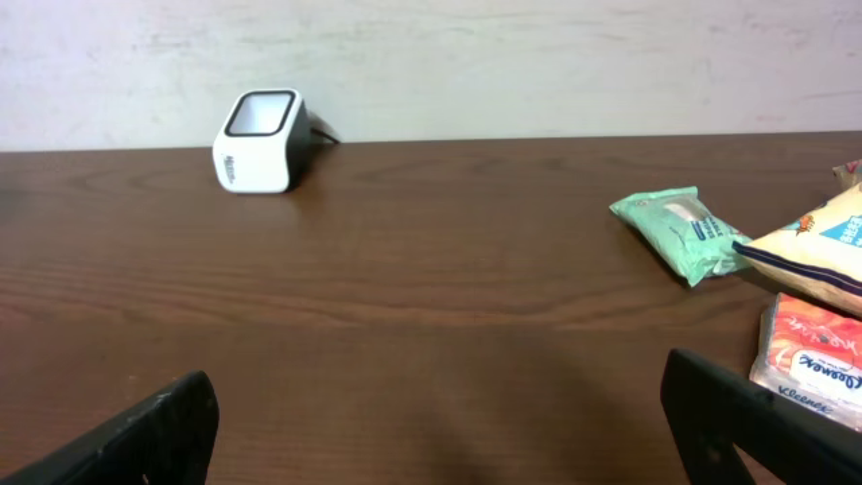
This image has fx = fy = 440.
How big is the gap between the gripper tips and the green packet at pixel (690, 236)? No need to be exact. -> roughly 0.33m
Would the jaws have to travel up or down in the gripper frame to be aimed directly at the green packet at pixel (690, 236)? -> down
